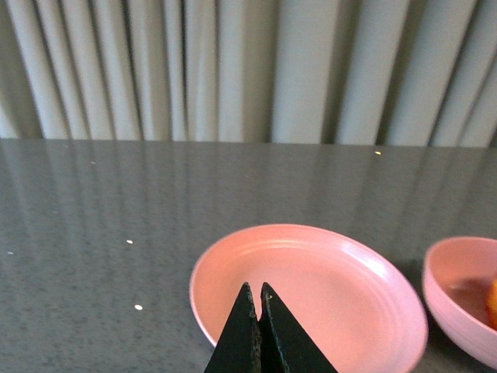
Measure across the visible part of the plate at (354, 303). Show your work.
Real size ≈ 19.4 cm
Edges: (196, 263), (426, 339)
Size in the image = sqrt((426 - 196)^2 + (339 - 263)^2) = 242 px
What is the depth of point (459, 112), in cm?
64.8
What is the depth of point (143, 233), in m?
0.418
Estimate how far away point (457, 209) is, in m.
0.485
